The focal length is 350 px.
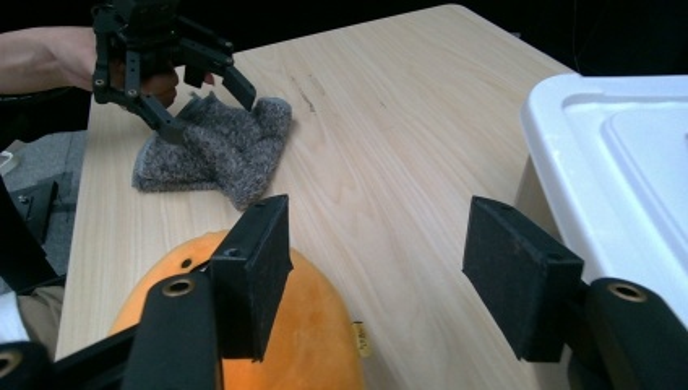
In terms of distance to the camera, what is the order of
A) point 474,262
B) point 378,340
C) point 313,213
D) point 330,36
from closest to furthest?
point 474,262, point 378,340, point 313,213, point 330,36

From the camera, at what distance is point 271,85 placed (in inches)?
18.64

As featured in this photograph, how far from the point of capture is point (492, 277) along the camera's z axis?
0.288 feet

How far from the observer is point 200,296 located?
6.2cm

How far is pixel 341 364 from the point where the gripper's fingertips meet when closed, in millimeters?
91

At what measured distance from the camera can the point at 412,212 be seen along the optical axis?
1.047ft

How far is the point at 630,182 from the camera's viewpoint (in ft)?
0.519

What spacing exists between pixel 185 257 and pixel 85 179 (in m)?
0.273

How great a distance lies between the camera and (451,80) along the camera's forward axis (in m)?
0.458

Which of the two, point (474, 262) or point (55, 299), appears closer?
point (474, 262)

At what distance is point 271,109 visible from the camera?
377 millimetres

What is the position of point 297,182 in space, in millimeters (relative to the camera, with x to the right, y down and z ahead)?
(-46, -12, 351)

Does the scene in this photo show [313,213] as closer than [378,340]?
No

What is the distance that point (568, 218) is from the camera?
0.147 m

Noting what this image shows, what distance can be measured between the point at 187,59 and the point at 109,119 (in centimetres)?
19.3

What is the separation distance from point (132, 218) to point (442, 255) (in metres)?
0.286

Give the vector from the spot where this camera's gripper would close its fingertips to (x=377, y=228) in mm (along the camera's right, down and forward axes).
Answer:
(20, 23, 197)

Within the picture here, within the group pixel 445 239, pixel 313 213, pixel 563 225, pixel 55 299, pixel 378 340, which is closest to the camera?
pixel 563 225

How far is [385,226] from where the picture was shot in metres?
0.310

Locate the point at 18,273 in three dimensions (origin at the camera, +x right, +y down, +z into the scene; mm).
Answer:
(-468, 113, 505)

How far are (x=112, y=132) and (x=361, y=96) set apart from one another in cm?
30.6

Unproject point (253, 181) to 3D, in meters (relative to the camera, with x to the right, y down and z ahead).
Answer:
(-0.082, -0.013, 0.324)

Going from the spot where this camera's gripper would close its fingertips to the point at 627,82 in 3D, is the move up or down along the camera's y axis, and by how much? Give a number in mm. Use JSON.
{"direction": "up", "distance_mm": 73}

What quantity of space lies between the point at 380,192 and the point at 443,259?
0.287 ft

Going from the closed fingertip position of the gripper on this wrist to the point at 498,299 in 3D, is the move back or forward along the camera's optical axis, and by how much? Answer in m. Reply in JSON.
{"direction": "back", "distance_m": 0.028}

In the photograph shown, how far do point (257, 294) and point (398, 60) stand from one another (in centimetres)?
48.6

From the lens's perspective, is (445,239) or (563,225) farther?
(445,239)
